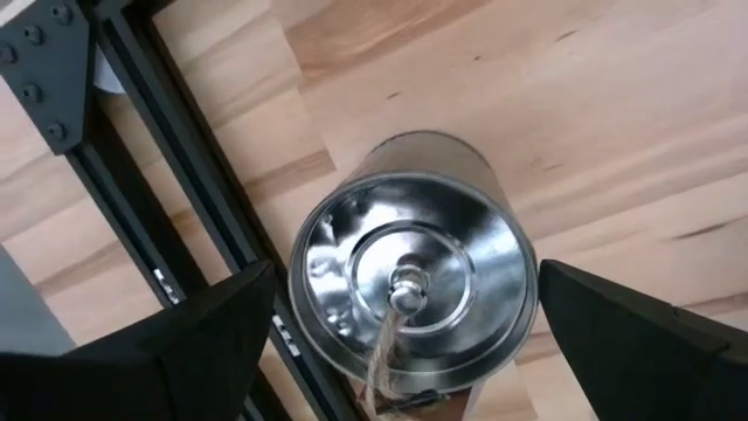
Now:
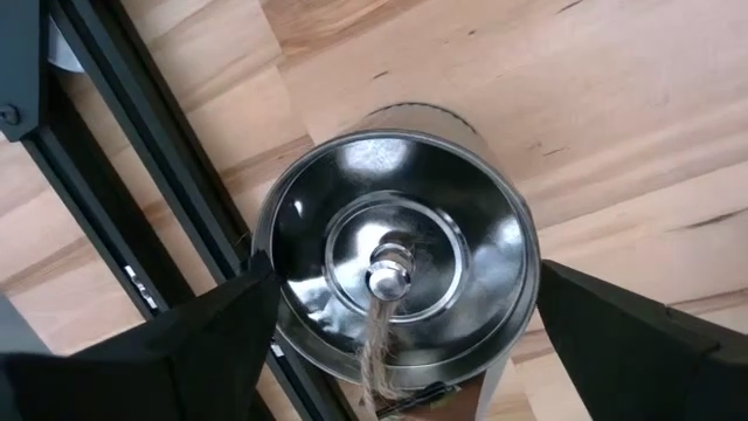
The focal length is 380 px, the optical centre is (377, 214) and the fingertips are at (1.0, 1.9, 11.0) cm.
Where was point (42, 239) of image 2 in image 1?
[78, 242]
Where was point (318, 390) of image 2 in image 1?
[331, 386]
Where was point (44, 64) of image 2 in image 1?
[90, 88]
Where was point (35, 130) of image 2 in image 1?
[78, 146]
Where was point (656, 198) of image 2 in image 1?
[650, 209]
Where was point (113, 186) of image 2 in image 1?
[144, 194]
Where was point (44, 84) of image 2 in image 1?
[89, 106]
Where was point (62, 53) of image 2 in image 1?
[105, 76]
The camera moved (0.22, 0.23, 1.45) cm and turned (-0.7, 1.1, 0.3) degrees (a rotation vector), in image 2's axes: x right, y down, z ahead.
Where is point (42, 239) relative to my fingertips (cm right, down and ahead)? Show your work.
Match in image 1: (78, 242)
Lens distortion: small
Corrected for the turn = (78, 242) rotated by (0.7, -1.1, -0.3) degrees = (66, 239)
Parallax in x = 66 - 42 = 24 px
Pixels from centre = 66 - 377 = -311 px
Depth = (focal length × move right - pixels from centre × move ahead) / parallax = (380 × 0.22 - (-311) × 1.45) / 24 = (83.6 - (-450.95)) / 24 = 534.55 / 24 = 22.3 cm
Right of the camera ≈ -19.9 cm
Down from the camera ≈ 1.5 cm
Offset = (right, down, depth) - fingertips = (-19.9, 1.5, 22.3) - (1.0, 1.9, 11.0) = (-20.9, -0.4, 11.3) cm
Between the fingers? no
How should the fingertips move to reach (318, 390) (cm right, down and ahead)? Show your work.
Match in image 1: (331, 386)
Lens distortion: small
Corrected for the turn = (331, 386) rotated by (0.7, -1.1, -0.3) degrees = (325, 381)
Parallax in y = 381 - 390 = -9 px, too small to triangulate
Depth by eye ≈ 21.2 cm
Right of the camera = (x - centre x) × depth / focal length = (318 - 377) × 21.2 / 380 = -3.3 cm
Down from the camera = (y - centre y) × depth / focal length = (390 - 214) × 21.2 / 380 = 9.8 cm
Offset = (right, down, depth) - fingertips = (-3.3, 9.8, 21.2) - (1.0, 1.9, 11.0) = (-4.3, 7.9, 10.2) cm
Between the fingers? no
